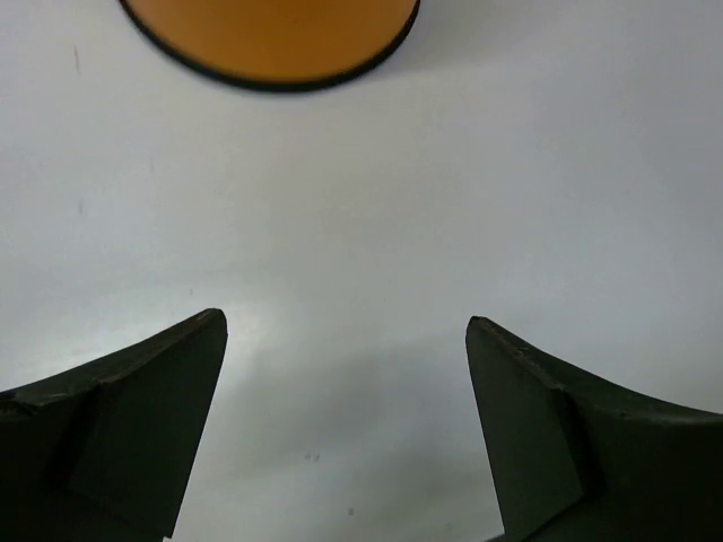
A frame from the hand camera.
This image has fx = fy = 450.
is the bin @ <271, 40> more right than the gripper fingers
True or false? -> false
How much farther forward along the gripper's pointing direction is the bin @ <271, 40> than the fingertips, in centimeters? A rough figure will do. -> 23 cm
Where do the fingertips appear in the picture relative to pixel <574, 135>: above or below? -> below
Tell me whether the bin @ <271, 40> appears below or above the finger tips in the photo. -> above
